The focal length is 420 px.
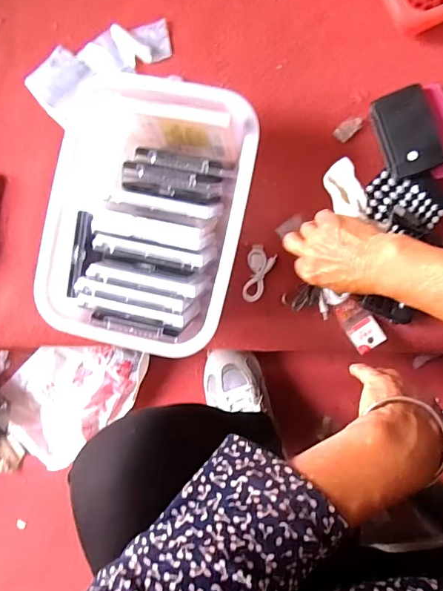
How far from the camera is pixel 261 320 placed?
20.59 inches

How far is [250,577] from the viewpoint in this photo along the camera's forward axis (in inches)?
8.70

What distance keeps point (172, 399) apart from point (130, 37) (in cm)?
52.5

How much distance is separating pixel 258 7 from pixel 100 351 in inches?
21.26

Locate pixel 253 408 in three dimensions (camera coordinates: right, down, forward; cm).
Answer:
(4.9, 17.0, 61.7)

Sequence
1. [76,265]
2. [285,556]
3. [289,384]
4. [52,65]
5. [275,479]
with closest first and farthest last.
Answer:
[285,556]
[275,479]
[76,265]
[52,65]
[289,384]

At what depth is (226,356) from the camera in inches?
25.45

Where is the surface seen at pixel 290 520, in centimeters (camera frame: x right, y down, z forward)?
(3.9, 12.9, 23.3)

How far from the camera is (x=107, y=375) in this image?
2.209ft

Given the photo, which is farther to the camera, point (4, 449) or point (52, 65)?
point (4, 449)

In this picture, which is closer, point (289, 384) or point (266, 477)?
point (266, 477)

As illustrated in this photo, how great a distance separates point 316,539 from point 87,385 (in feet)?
1.77

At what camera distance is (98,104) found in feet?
1.56

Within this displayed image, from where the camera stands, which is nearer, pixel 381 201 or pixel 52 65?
pixel 381 201

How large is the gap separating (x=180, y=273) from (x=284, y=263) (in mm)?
133

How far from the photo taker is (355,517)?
24.3cm

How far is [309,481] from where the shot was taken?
246 millimetres

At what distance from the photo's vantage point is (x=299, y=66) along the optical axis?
0.52 meters

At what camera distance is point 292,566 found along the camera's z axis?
0.757 feet

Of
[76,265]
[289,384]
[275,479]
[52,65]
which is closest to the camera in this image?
[275,479]

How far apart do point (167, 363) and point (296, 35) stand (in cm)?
50.2

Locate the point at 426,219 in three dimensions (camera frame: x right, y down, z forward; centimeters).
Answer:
(24.1, -8.8, 48.5)

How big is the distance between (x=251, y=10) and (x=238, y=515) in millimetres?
569
